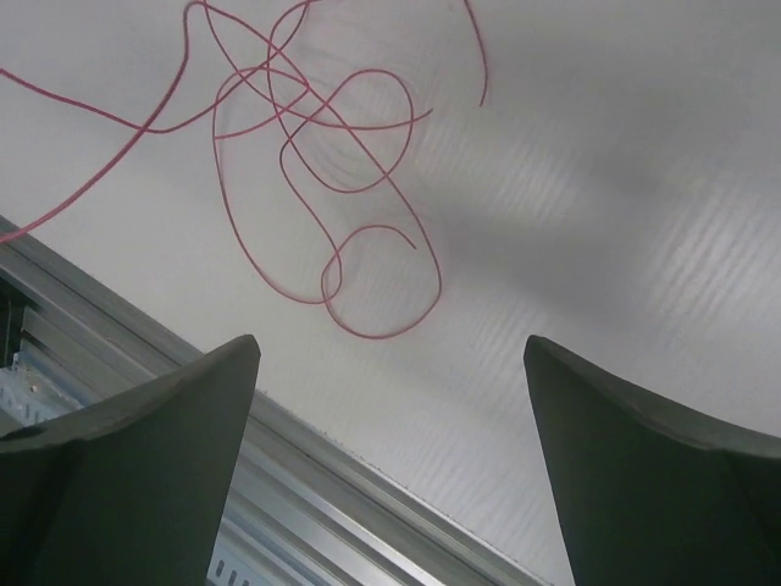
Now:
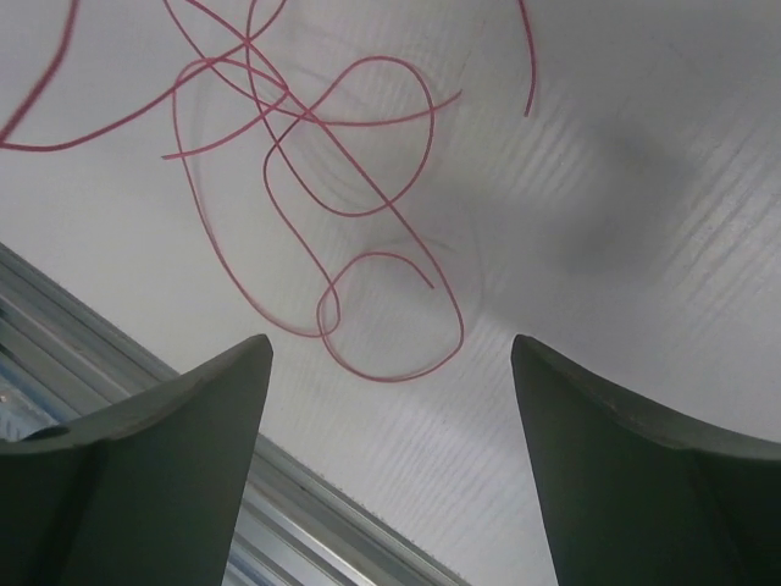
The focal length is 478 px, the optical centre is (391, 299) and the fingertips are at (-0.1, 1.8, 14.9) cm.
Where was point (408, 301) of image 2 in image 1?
[398, 266]
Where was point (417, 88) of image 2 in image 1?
[401, 92]
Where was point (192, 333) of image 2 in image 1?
[210, 312]
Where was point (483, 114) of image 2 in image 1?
[451, 112]
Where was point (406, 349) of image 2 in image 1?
[397, 307]
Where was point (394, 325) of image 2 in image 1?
[386, 287]
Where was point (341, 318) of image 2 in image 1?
[341, 284]
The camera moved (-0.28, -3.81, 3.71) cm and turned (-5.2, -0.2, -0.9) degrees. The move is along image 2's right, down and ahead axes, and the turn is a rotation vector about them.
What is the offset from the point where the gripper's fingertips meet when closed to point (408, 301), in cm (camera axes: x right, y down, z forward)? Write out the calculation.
Match in image 1: (398, 266)
Lens distortion: small
With the camera's turn undone = (398, 266) rotated by (5.2, 0.2, 0.9) degrees = (401, 222)
Disparity in y = 222 - 301 = -79 px
Pixels from centre = 222 - 299 = -77 px
Depth = (focal length * move down - pixels from centre * move ahead) / disparity = (478 * (-3.81) - (-77) * 3.71) / (-79) = (-1821.18 - (-285.67)) / (-79) = -1535.51 / (-79) = 19.4 cm
Right of the camera = (x - centre x) * depth / focal length = (408 - 391) * 19.4 / 478 = 0.7 cm
Down from the camera = (y - centre y) * depth / focal length = (301 - 299) * 19.4 / 478 = 0.1 cm
From the fingertips = (right, down, depth) - fingertips = (0.7, 0.1, 19.4) - (-0.1, 1.8, 14.9) = (0.8, -1.7, 4.5) cm
Between the fingers? no
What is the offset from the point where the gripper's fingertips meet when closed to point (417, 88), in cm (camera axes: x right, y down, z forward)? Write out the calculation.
Match in image 1: (401, 92)
Lens distortion: small
With the camera's turn undone = (401, 92) rotated by (5.2, 0.2, 0.9) degrees = (407, 38)
Disparity in y = 38 - 88 = -50 px
Pixels from centre = 38 - 299 = -261 px
Depth = (focal length * move down - pixels from centre * move ahead) / disparity = (478 * (-3.81) - (-261) * 3.71) / (-50) = (-1821.18 - (-968.31)) / (-50) = -852.87 / (-50) = 17.1 cm
Right of the camera = (x - centre x) * depth / focal length = (417 - 391) * 17.1 / 478 = 0.9 cm
Down from the camera = (y - centre y) * depth / focal length = (88 - 299) * 17.1 / 478 = -7.5 cm
From the fingertips = (right, down, depth) - fingertips = (0.9, -7.5, 17.1) - (-0.1, 1.8, 14.9) = (1.0, -9.3, 2.2) cm
Between the fingers? no
